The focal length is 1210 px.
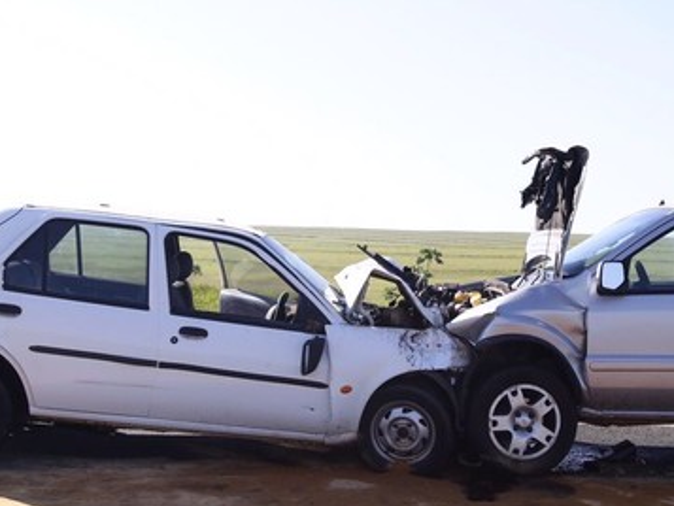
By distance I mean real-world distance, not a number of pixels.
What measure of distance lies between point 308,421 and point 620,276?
7.69ft

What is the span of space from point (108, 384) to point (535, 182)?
3.85 meters

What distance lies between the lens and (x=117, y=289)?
8456mm

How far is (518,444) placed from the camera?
828cm

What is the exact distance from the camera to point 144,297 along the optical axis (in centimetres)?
839

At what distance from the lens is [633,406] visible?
329 inches

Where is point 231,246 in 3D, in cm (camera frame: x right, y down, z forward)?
(-74, -4, 860)

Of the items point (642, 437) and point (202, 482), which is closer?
point (202, 482)

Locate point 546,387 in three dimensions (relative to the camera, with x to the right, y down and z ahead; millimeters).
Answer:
(1440, 929, 8259)

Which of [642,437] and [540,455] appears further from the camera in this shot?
[642,437]

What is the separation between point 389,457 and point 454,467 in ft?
1.87

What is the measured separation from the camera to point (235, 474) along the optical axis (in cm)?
821

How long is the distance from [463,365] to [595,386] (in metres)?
0.93

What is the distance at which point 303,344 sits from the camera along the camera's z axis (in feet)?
27.2

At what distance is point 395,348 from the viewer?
8.27 meters

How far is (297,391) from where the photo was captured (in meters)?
8.23

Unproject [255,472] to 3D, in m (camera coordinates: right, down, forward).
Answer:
(-0.55, 1.49, 8.28)

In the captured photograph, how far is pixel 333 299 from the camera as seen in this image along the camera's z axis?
8.65 m

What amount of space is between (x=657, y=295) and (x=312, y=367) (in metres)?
2.47

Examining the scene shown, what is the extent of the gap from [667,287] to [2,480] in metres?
4.65
